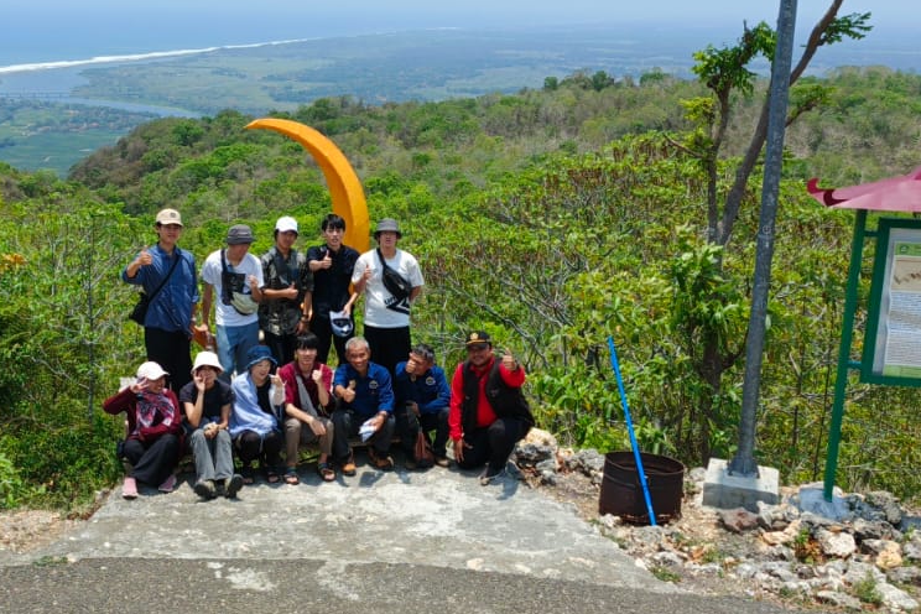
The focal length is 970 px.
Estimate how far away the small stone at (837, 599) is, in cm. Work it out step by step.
Endpoints: (813, 593), (862, 605)
Actual span: about 27.2 cm
Span in pixels = sqrt((862 - 813)^2 + (605 - 593)^2) = 50 px
Depth = focal length * actual span / span in pixels = 970 * 27.2 / 50 = 527.7 cm
